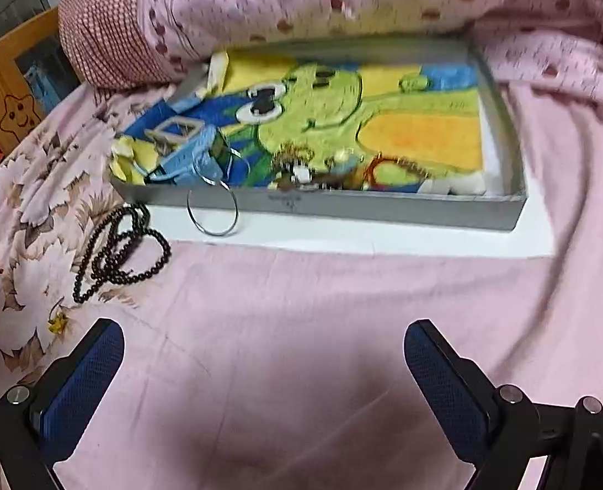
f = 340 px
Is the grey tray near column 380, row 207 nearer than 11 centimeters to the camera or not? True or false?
false
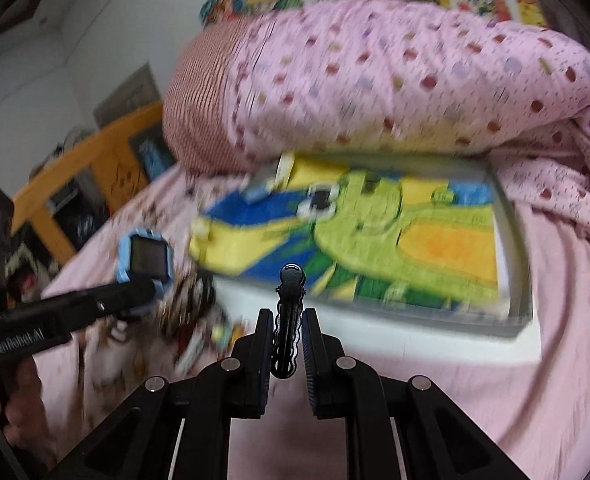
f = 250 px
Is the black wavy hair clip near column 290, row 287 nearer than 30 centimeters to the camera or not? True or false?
true
